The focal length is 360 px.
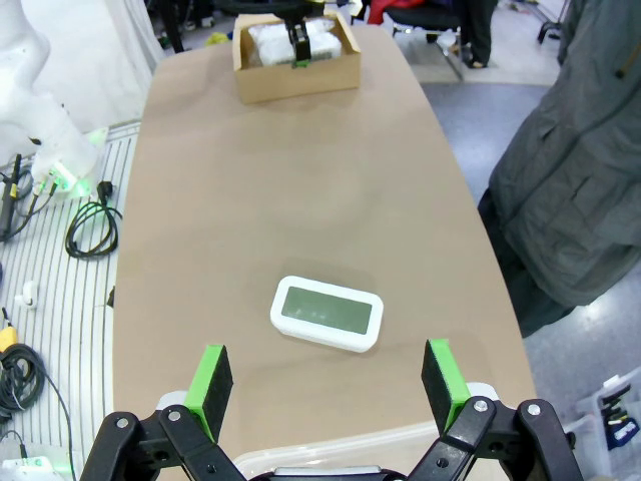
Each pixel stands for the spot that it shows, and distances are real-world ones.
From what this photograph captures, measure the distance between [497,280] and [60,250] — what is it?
0.910m

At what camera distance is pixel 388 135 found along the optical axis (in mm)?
635

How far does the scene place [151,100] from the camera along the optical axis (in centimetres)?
72.4

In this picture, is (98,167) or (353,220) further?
(98,167)

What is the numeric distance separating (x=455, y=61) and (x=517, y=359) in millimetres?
2367

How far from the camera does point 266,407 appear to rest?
435 mm

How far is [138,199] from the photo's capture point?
59.5 cm

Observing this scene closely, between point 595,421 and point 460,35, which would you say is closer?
point 595,421

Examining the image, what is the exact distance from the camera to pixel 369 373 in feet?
1.481

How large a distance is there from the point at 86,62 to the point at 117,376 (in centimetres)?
175.3

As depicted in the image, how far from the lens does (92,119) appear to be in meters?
1.750

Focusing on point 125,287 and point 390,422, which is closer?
point 390,422

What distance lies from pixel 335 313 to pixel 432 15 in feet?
6.712

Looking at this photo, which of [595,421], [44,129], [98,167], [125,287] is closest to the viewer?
[125,287]

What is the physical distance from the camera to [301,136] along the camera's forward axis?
2.105ft

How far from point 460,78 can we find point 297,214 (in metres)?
2.089

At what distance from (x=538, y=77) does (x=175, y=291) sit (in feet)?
9.239

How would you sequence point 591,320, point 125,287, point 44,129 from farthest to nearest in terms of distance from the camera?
point 591,320, point 44,129, point 125,287

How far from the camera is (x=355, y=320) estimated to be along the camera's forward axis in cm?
43.8

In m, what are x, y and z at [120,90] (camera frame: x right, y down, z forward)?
(-1.102, -0.866, 1.665)

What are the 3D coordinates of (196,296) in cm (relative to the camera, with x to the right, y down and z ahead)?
(-18.1, 7.0, 50.9)

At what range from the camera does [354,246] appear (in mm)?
537

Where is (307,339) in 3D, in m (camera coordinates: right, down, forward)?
(-0.017, 0.122, 0.476)
